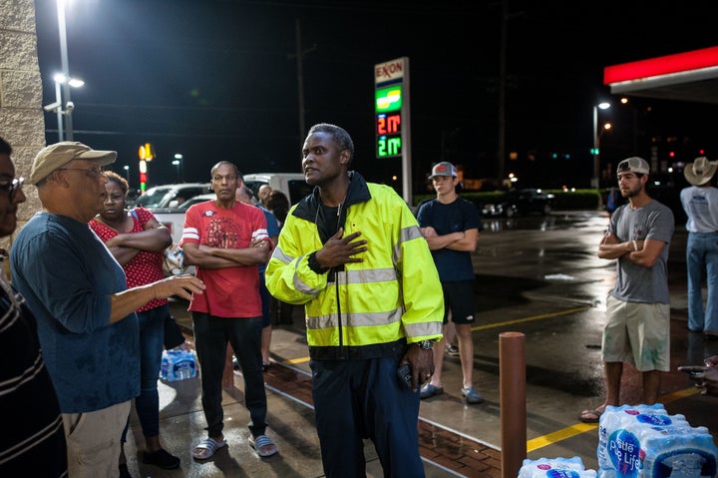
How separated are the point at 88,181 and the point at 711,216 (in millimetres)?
6955

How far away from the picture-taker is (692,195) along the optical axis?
746 centimetres

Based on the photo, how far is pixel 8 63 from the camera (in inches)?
173

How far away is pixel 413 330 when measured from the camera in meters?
2.86

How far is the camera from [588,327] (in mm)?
7941

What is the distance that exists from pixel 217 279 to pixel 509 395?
7.24ft

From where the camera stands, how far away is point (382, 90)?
10578 mm

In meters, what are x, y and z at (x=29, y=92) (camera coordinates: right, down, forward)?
(-2.40, -1.07, 4.44)

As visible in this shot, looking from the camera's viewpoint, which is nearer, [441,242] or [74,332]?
[74,332]

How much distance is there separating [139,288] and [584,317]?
281 inches

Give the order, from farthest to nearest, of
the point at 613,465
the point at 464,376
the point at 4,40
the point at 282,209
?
1. the point at 282,209
2. the point at 464,376
3. the point at 4,40
4. the point at 613,465

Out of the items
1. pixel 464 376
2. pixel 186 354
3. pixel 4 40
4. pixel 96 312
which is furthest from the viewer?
pixel 186 354

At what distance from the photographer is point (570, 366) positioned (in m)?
6.30

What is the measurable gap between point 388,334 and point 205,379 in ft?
6.61

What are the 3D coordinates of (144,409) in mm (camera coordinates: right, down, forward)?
(-1477, 1172, 4188)

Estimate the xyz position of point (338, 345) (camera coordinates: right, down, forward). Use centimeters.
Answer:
(-10, 51, 292)

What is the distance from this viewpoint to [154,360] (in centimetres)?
423

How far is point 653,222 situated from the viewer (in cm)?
454

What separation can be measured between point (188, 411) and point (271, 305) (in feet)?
11.0

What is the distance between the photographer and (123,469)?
4.00 metres

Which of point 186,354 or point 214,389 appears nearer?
point 214,389

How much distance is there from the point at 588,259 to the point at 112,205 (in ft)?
41.8

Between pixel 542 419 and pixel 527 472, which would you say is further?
pixel 542 419
